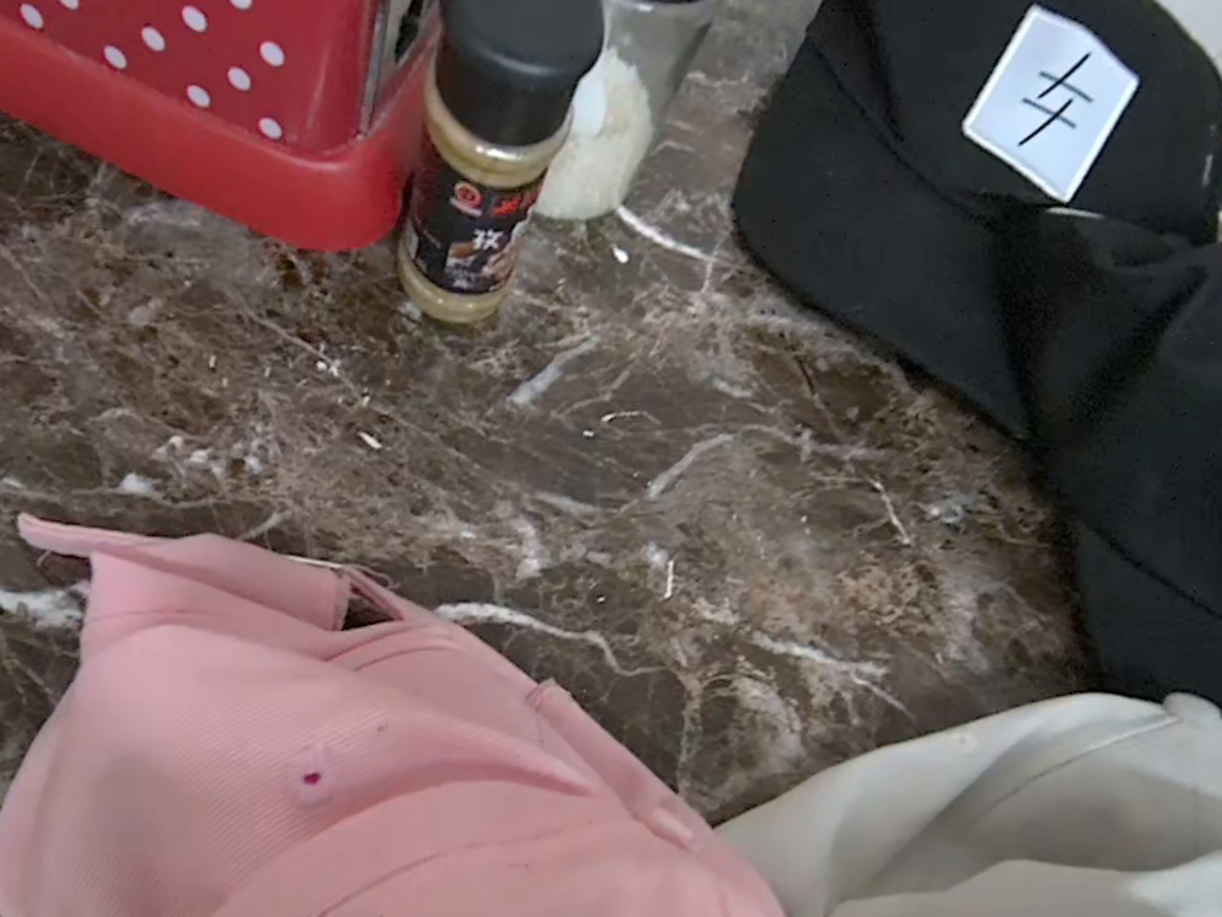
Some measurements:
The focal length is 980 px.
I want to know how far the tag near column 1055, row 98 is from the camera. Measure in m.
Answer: about 0.357 m
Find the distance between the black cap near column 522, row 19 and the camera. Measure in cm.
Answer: about 23.1 cm
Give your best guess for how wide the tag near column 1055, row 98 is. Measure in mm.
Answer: about 49 mm
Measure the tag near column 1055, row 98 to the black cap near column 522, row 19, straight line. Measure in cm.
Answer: about 23.7 cm
